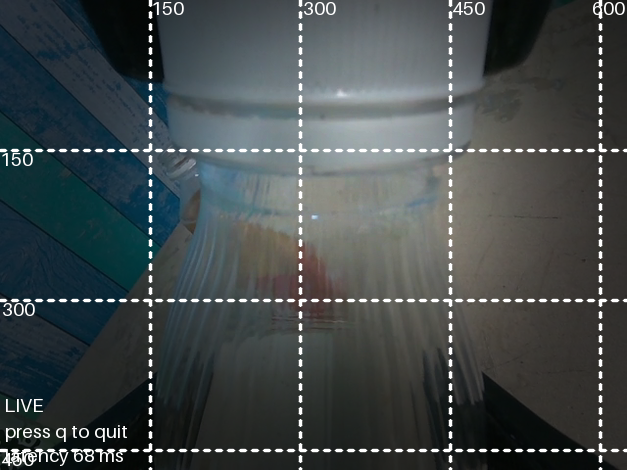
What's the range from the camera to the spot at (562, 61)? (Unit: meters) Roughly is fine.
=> approx. 0.40 m
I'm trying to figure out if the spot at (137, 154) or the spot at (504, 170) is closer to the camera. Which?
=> the spot at (504, 170)
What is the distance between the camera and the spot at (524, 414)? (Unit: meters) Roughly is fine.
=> approx. 0.06 m
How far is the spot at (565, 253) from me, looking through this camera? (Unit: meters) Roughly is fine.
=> approx. 0.26 m
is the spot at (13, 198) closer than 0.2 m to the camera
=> no
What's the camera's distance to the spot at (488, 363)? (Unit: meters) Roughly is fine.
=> approx. 0.23 m
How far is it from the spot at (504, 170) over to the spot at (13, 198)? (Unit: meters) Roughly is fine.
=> approx. 0.60 m
